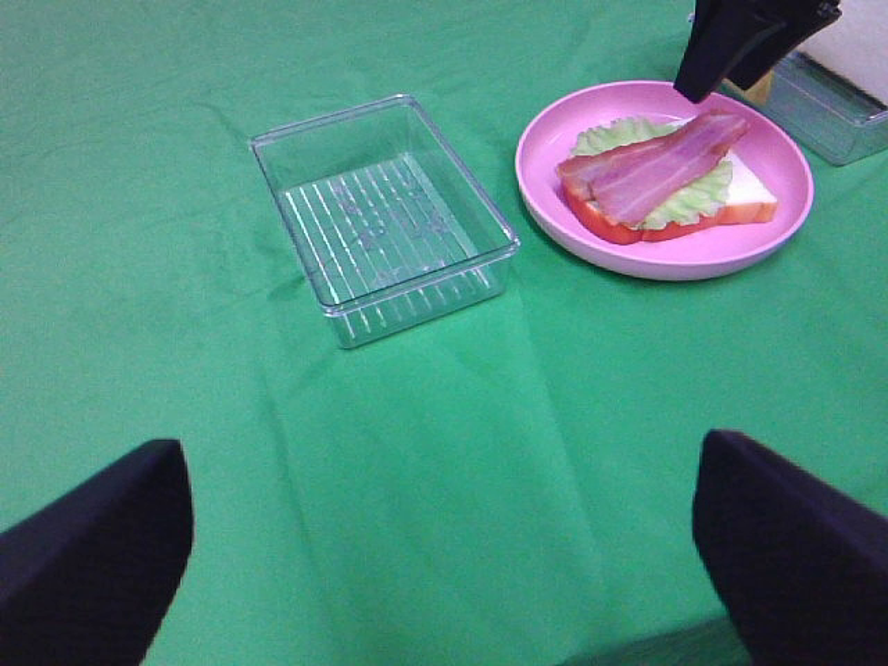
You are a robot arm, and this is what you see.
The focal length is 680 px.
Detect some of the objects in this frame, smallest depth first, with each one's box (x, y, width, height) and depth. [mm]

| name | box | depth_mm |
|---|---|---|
| bread slice | [562, 151, 216, 93] | 487 |
| green lettuce leaf | [572, 118, 161, 112] | 487 |
| bacon slice | [556, 110, 192, 116] | 493 |
| clear plastic container | [251, 94, 268, 254] | 511 |
| pink plate | [516, 80, 297, 200] | 524 |
| clear plastic container | [758, 51, 130, 114] | 551 |

